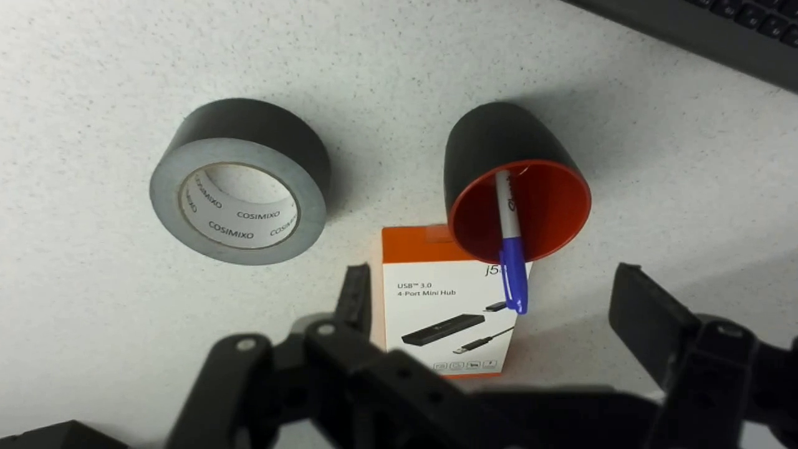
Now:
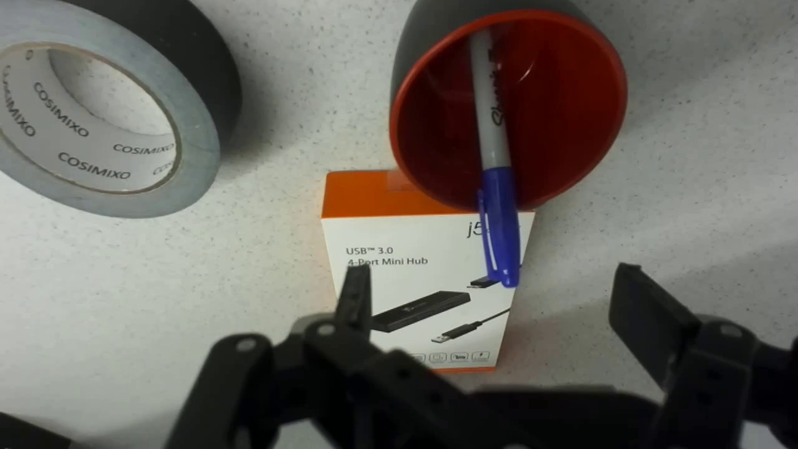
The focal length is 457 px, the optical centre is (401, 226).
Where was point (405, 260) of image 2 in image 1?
[439, 292]
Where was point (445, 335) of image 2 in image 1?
[464, 348]
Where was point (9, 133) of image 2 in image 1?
[186, 212]
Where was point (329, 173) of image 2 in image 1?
[383, 228]
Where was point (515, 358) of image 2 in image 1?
[516, 365]
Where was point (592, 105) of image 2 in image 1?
[570, 200]
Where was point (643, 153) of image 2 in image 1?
[608, 214]
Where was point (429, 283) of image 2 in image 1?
[456, 308]
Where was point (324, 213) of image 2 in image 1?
[384, 259]
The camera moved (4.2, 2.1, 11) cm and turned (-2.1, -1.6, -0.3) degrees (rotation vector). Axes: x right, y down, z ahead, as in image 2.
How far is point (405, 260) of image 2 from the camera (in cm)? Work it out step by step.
Match in image 1: (439, 292)
Lens distortion: small
Without the rotation = (439, 292) rotated by (2.1, 1.6, 0.3) degrees = (451, 275)
Parallax in x = 451 − 405 = 46 px
Pixels from centre = 451 − 401 = 50 px
Depth = (focal length × move right − pixels from centre × move ahead) ÷ parallax = (457 × 4.2 − 50 × 11) ÷ 46 = (1919.4 − 550) ÷ 46 = 1369.4 ÷ 46 = 29.8 cm
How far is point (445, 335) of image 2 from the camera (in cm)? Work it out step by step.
Match in image 1: (464, 348)
Lens distortion: small
Without the rotation = (464, 348) rotated by (2.1, 1.6, 0.3) degrees = (476, 331)
Parallax in x = 476 − 445 = 31 px
Pixels from centre = 476 − 401 = 75 px
Depth = (focal length × move right − pixels from centre × move ahead) ÷ parallax = (457 × 4.2 − 75 × 11) ÷ 31 = (1919.4 − 825) ÷ 31 = 1094.4 ÷ 31 = 35.3 cm
